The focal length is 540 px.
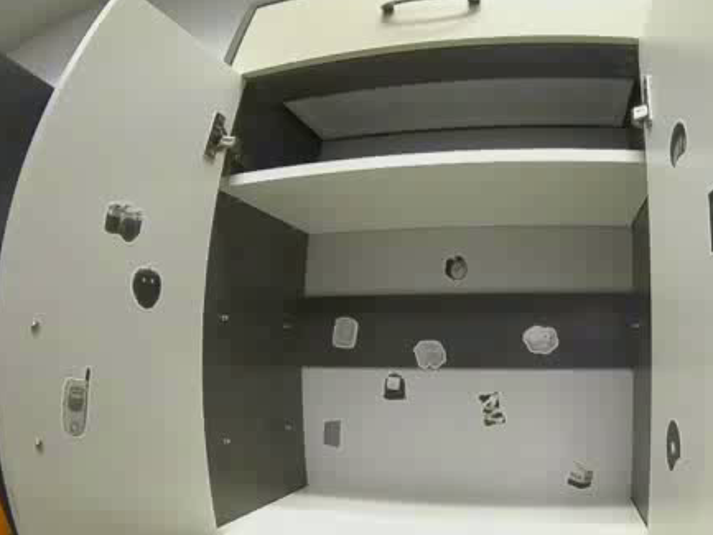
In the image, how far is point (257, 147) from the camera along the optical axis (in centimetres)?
75.1

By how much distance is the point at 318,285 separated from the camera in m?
0.91

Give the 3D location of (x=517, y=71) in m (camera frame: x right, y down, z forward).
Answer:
(0.193, -0.309, 0.656)

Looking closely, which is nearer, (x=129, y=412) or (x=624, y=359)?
(x=129, y=412)

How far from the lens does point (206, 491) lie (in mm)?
566

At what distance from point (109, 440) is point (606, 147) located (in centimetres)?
82.7

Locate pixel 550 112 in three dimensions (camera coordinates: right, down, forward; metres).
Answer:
(0.281, -0.285, 0.761)

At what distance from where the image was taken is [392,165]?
0.60 m

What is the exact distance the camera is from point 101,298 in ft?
1.54

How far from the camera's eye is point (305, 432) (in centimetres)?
85.4

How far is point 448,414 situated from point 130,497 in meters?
0.50

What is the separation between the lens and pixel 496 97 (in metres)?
0.74

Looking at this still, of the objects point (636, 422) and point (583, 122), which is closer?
point (636, 422)

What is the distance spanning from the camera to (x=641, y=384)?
0.60 meters

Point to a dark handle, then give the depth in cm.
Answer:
[432, 0], 63.2 cm

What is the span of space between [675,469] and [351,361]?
594mm

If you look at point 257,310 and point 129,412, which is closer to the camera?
point 129,412

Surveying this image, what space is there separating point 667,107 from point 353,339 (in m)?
0.62
